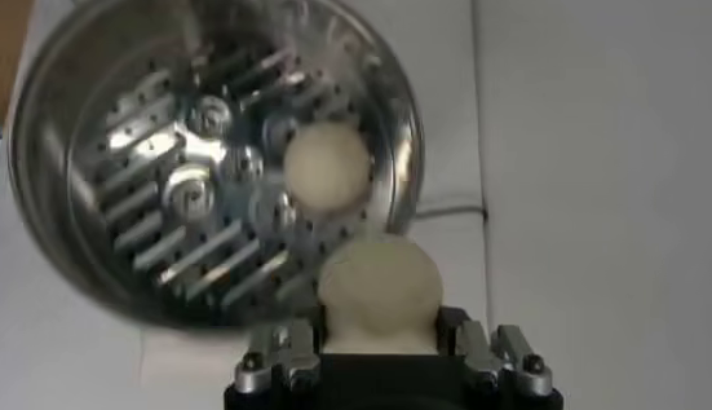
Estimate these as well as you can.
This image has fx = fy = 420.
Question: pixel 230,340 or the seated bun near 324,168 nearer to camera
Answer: Pixel 230,340 is the nearer one.

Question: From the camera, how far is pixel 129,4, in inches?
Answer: Around 14 in.

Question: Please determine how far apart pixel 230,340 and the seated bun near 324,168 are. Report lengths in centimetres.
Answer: They're about 15 cm apart.

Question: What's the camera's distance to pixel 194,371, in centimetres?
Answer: I'd say 29 cm.

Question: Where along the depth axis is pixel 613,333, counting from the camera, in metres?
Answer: Its depth is about 0.57 m.

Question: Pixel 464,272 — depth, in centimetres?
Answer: I'd estimate 55 cm.

